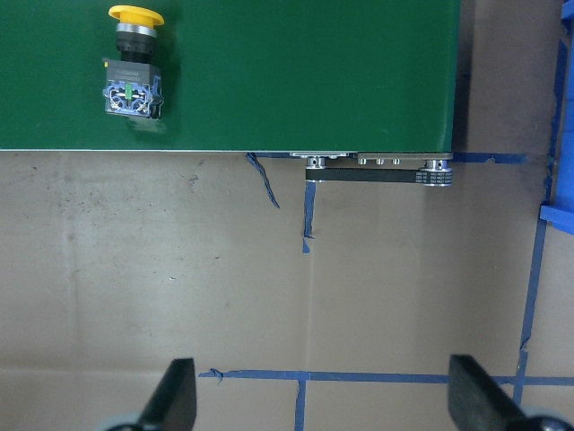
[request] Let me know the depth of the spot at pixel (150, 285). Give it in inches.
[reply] 17.3 inches
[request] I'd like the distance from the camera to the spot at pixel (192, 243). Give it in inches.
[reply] 17.0 inches
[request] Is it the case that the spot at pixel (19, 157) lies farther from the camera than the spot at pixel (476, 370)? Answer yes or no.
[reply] yes
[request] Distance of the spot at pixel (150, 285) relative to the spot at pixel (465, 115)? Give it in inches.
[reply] 14.3 inches
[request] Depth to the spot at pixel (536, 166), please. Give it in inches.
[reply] 16.4 inches
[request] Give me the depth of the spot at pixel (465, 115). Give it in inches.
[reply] 16.1 inches
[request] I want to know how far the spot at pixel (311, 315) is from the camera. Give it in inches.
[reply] 17.5 inches
